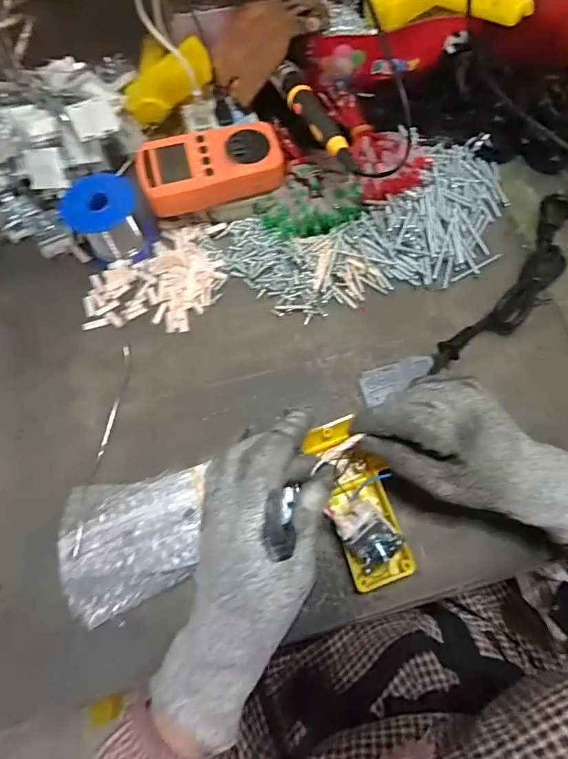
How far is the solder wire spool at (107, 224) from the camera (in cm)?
41.9
